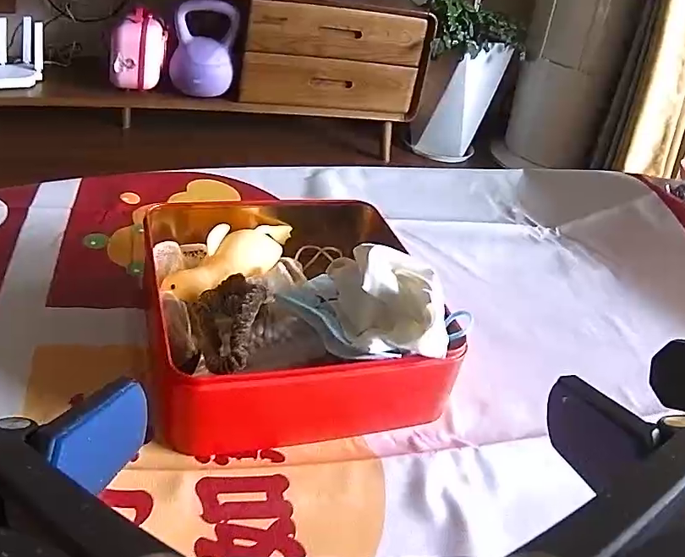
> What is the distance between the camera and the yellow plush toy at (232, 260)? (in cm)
43.4 centimetres
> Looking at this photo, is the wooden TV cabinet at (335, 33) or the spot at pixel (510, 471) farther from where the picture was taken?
The wooden TV cabinet at (335, 33)
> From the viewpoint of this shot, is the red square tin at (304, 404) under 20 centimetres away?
No
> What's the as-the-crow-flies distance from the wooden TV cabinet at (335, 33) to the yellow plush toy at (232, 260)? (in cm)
132.4 centimetres
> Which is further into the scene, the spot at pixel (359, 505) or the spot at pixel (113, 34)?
The spot at pixel (113, 34)
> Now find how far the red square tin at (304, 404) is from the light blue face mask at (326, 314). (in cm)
5.3 centimetres
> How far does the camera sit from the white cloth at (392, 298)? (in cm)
36.0 centimetres
